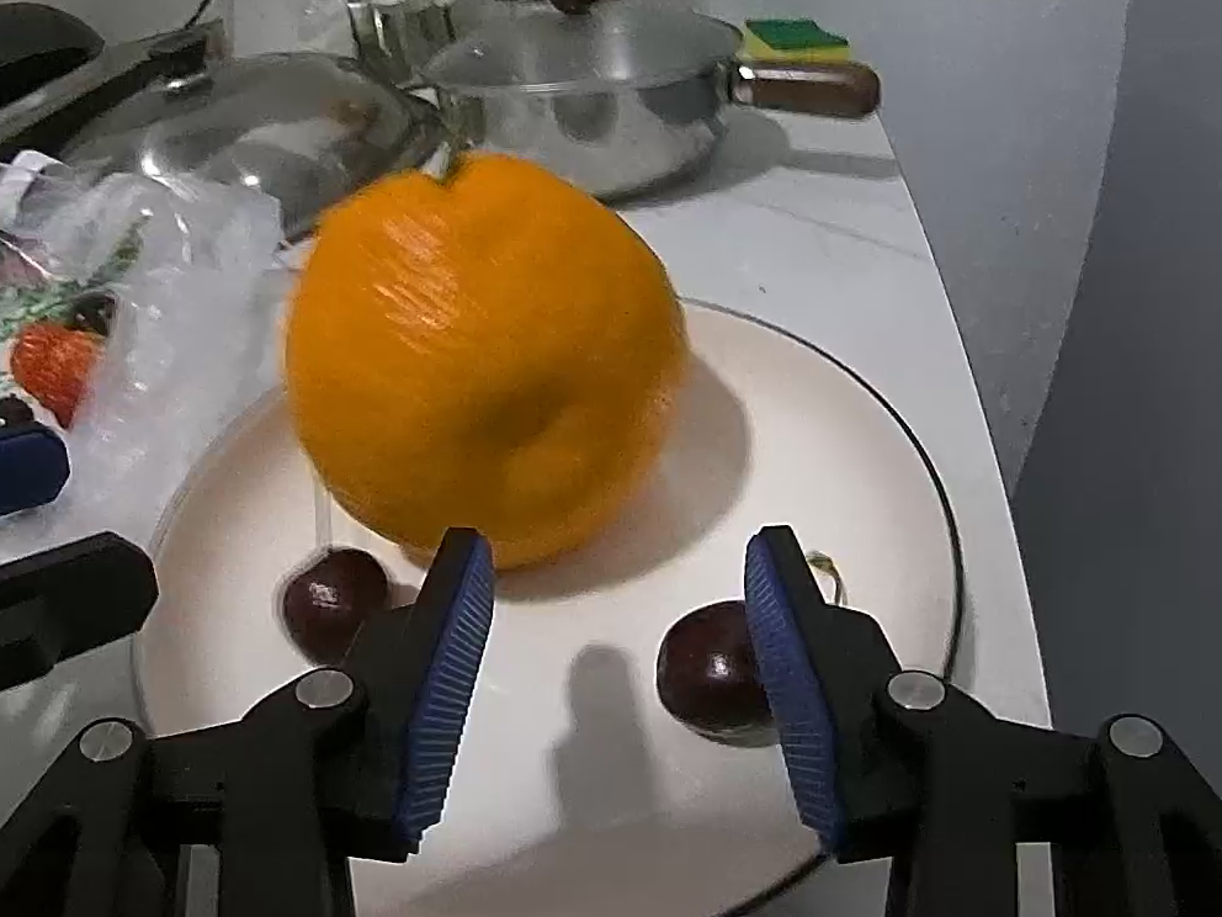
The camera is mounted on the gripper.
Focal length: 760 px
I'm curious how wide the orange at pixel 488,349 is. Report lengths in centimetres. roughly 8.3 cm
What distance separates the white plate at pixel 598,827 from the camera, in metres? roughly 0.122 m
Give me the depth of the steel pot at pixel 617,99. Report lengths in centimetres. roughly 31.5 cm
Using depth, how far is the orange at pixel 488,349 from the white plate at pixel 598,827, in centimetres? roughly 9.2 cm
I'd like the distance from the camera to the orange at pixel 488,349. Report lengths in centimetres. roughly 13.5 cm
